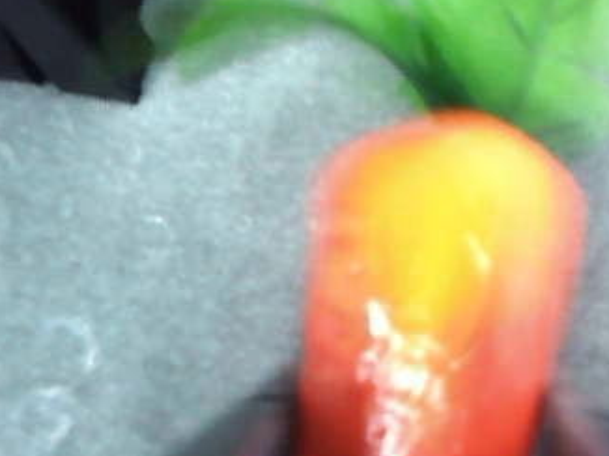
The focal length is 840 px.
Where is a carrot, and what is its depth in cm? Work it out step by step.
Pixel: (449, 221)
Endpoints: (298, 386), (539, 407)
Size in the image = √((539 − 298)² + (407 − 386)²) = 242 px
Physical size ≈ 3.4 cm
Distance from the camera = focal length × physical size ÷ size in the image = 840 × 3.4 ÷ 242 = 11.8 cm
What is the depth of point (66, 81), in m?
0.155
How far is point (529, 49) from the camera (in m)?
0.158
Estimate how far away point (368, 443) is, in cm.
10.9
